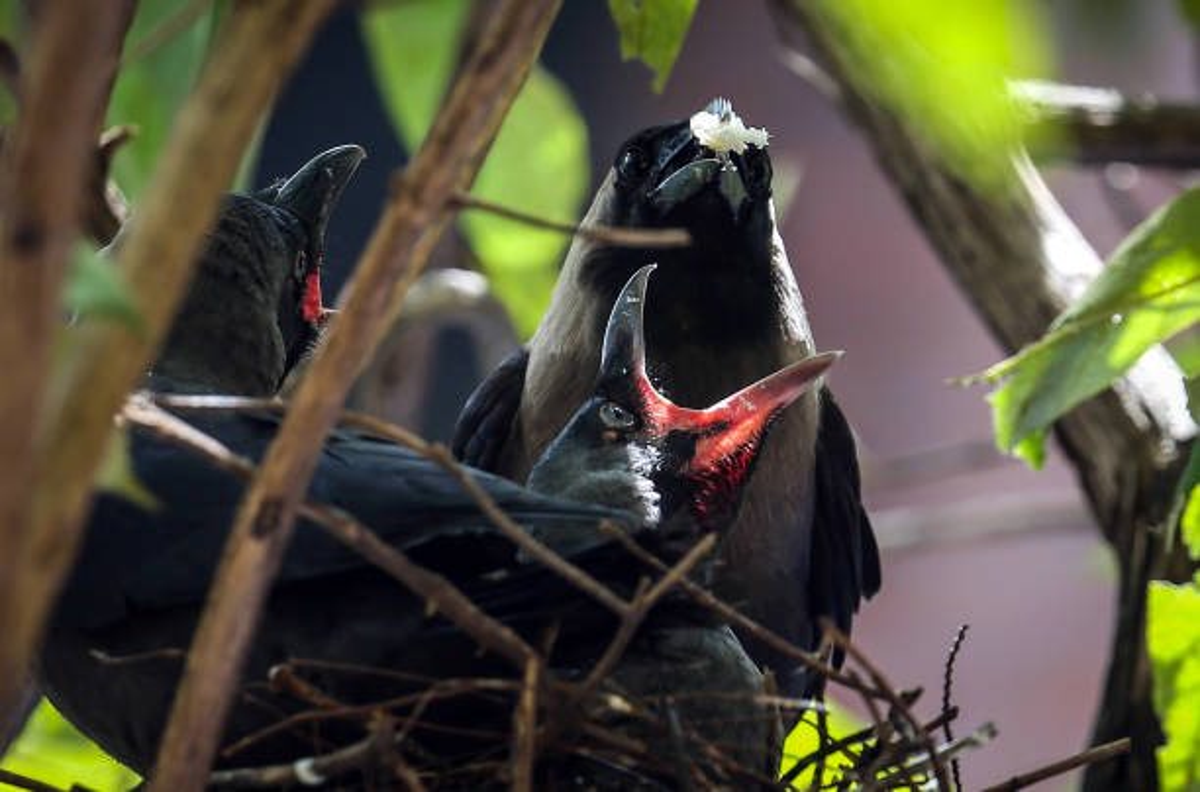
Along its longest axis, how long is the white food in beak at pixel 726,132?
About 2.2cm
